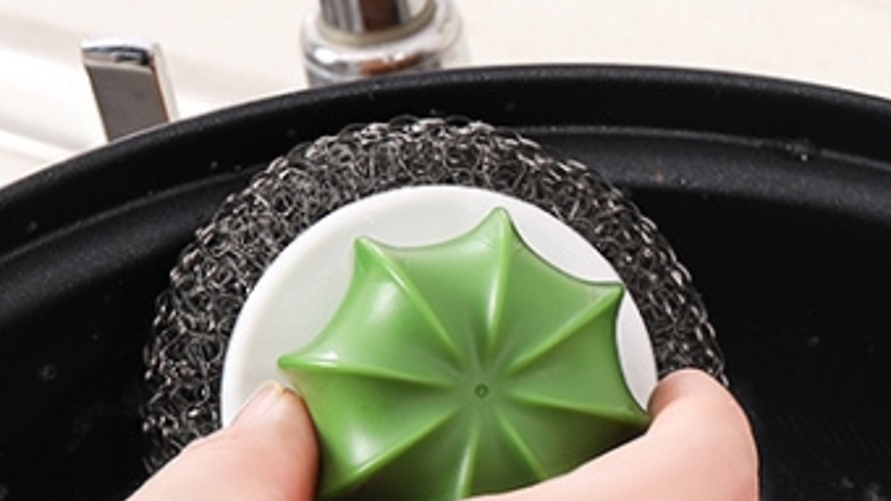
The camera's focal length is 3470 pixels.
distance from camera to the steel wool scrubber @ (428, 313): 48 cm
